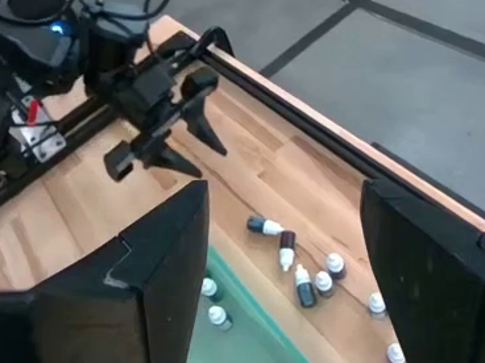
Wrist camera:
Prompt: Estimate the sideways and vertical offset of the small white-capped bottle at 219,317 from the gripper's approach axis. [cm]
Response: Go 4.8 cm left and 30.2 cm down.

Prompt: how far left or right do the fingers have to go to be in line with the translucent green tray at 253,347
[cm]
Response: About 1.0 cm left.

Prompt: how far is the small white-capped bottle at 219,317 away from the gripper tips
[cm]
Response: 40.8 cm from the fingertips.

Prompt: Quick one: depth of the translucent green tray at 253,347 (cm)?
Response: It's 47.4 cm away.

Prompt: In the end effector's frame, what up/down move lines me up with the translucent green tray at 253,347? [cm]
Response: You'd move 33.8 cm down.

